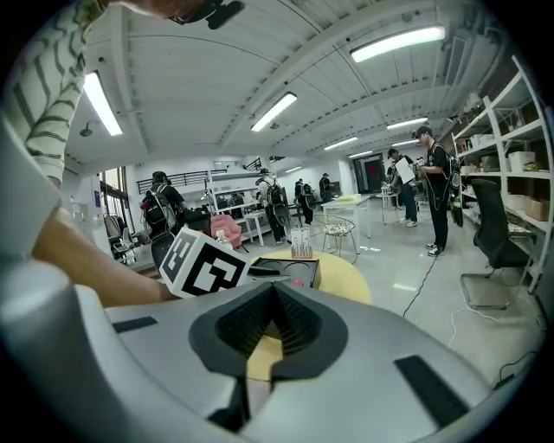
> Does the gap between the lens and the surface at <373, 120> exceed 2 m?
Yes.
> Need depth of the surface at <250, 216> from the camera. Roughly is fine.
About 3.0 m.
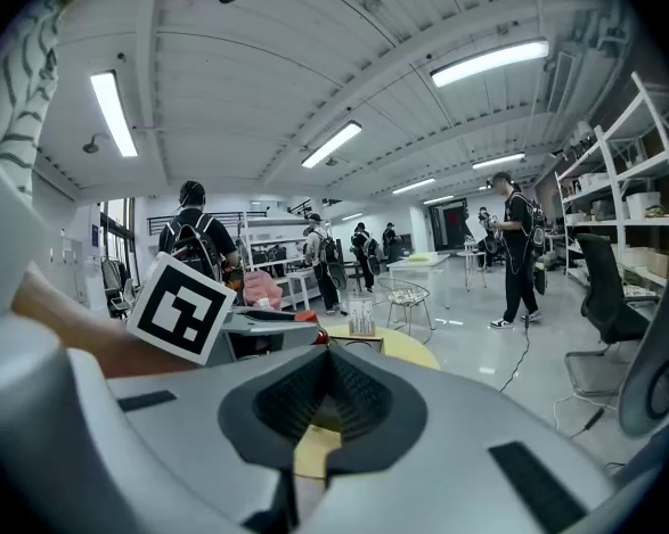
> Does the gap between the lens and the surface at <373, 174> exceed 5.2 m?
No.
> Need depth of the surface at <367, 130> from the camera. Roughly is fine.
About 2.3 m.
